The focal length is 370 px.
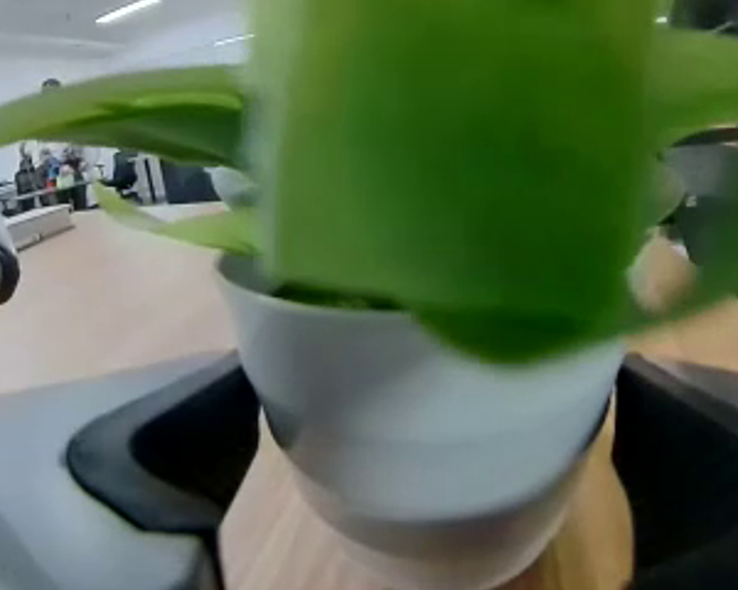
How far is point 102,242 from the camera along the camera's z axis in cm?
55.0

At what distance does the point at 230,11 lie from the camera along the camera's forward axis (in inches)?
177.43

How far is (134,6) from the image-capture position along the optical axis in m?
3.90

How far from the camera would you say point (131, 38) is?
473.3cm

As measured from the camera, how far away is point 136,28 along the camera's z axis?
4.64 metres

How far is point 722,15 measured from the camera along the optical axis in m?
0.31

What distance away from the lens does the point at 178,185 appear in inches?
57.65

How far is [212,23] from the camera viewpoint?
455.5cm
